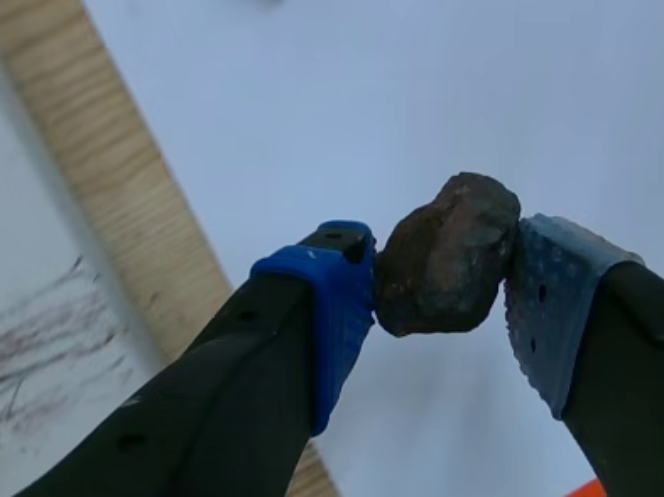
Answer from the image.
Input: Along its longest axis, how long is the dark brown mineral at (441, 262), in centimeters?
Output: Approx. 3.6 centimetres.
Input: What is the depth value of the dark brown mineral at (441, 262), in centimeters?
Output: Approx. 12.7 centimetres.
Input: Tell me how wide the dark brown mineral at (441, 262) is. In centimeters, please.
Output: Approx. 2.4 centimetres.
